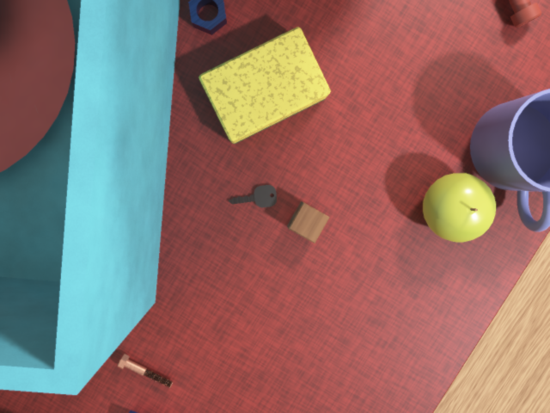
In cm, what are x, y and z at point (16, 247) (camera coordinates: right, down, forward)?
(-24.8, 3.9, 49.8)

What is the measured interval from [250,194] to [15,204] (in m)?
0.225

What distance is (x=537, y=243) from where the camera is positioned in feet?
1.697

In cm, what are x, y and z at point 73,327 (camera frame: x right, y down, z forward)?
(-11.1, 6.7, 28.6)

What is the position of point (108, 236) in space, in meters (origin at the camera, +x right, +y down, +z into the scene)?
(-0.104, 0.018, 0.323)

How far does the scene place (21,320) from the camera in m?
0.369

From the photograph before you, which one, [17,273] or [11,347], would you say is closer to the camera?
[11,347]

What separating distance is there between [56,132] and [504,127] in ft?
1.336

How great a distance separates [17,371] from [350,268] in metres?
0.314

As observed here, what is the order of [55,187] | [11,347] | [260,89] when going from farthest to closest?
[55,187], [260,89], [11,347]

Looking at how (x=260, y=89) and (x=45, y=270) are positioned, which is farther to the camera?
(x=45, y=270)

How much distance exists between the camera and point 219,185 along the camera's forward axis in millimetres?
504

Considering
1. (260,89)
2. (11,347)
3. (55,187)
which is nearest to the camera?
(11,347)

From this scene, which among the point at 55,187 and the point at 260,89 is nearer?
the point at 260,89

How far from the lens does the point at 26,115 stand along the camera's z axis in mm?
480

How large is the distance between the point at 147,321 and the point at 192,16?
0.293m

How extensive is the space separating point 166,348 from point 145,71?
10.68 inches

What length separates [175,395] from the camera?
20.19 inches

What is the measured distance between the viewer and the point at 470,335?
0.520 m

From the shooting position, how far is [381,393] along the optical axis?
52.0cm

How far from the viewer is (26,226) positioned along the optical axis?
497mm

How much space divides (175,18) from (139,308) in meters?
0.265

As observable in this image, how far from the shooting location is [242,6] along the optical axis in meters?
0.497
